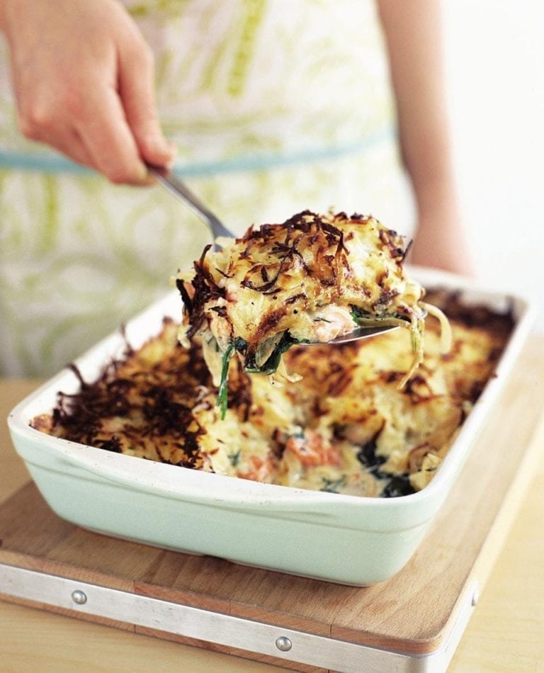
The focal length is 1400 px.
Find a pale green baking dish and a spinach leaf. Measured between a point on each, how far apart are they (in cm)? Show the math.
Pale green baking dish: at (246, 503), depth ≈ 63.0 cm
Spinach leaf: at (224, 381), depth ≈ 67.7 cm
Difference in the image plane ≈ 5.4 cm
Depth difference = 67.7 - 63.0 = 4.7 cm
Distance = √(difference in the image plane² + depth difference²) = √(5.4² + 4.7²) = 7.2 cm
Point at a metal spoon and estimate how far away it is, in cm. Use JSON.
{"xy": [224, 231], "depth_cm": 77.6}
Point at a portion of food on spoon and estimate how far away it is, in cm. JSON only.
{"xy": [299, 291], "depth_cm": 65.6}
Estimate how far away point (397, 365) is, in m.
0.798
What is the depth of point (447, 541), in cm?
70.2
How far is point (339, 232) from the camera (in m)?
0.671
